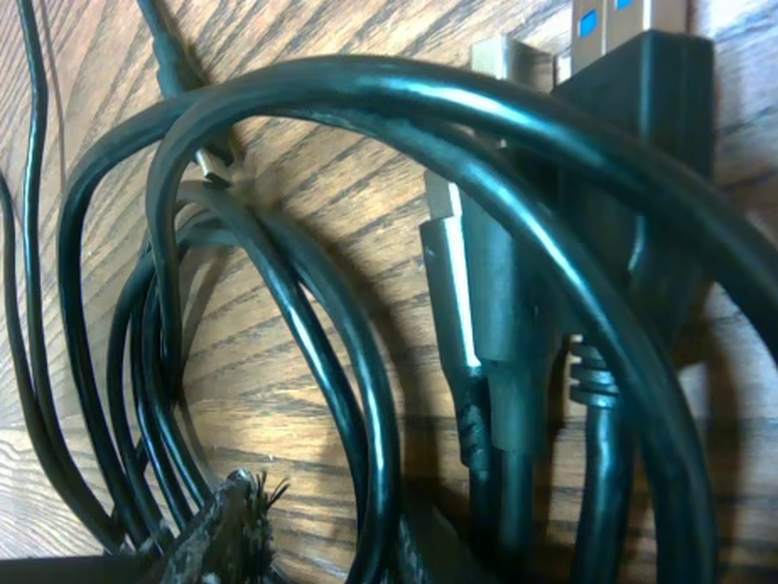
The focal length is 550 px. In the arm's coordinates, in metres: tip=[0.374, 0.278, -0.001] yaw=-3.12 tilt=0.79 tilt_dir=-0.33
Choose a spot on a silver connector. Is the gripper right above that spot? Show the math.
Silver connector: at (599, 24)
Where the gripper would land: (343, 494)
Offset right in the image ≈ 0.036 m
Offset up in the image ≈ 0.071 m
Image right, in the arm's axes = (cos(yaw), sin(yaw)) = (cos(-3.12), sin(-3.12)) = (-1.000, -0.022)
Image up, in the arm's axes = (-sin(yaw), cos(yaw)) = (0.022, -1.000)
Move = offset right × image right + offset up × image up = 0.036 × (-1.000, -0.022) + 0.071 × (0.022, -1.000) = (-0.034, -0.072) m
New position = tip + move = (0.374, 0.278) + (-0.034, -0.072) = (0.340, 0.206) m
Distance to move = √((-0.034)² + (-0.072)²) = 0.080 m
Lined up (within 0.02 m)? 0.080 ≥ 0.02, so no
